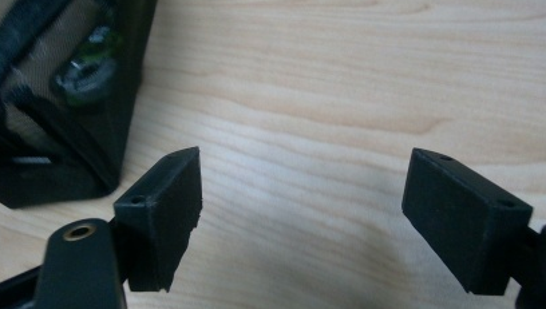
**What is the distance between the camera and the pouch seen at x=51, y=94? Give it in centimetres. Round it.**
Roughly 11 cm.

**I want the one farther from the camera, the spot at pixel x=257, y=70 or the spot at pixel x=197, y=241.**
The spot at pixel x=257, y=70 is more distant.

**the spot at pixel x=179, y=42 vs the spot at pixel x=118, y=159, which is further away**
The spot at pixel x=179, y=42 is the more distant one.

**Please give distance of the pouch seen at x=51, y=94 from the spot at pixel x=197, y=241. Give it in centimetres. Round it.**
The distance is about 8 cm.

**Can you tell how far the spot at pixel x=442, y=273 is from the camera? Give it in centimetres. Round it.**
Its depth is about 11 cm.

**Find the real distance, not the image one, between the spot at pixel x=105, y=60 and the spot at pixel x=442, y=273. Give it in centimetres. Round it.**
Around 16 cm.

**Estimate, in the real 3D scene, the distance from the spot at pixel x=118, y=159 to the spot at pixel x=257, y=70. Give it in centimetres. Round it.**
Looks like 9 cm.

